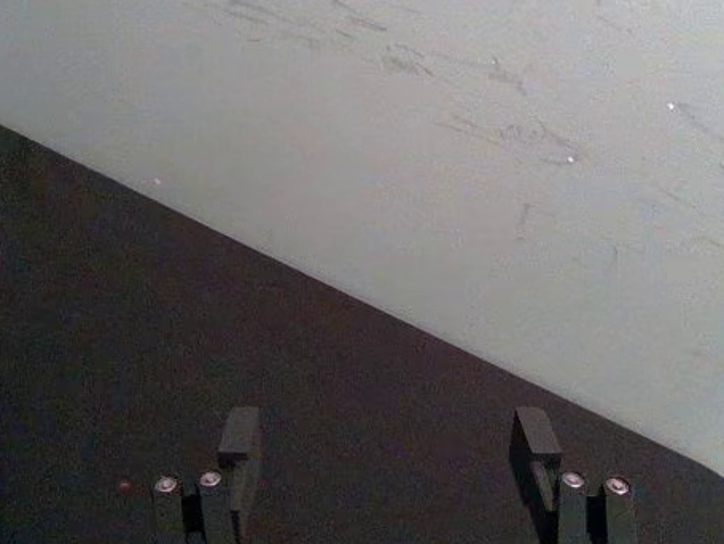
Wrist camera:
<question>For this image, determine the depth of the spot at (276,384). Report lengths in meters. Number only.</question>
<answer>0.358</answer>
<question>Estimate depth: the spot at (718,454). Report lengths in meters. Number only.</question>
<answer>0.437</answer>
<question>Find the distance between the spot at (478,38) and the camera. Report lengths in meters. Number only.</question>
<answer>0.366</answer>
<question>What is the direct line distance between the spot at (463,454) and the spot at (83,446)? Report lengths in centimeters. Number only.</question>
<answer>20.1</answer>
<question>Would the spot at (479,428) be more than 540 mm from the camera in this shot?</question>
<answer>Nope.</answer>
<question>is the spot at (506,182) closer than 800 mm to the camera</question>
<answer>Yep.</answer>
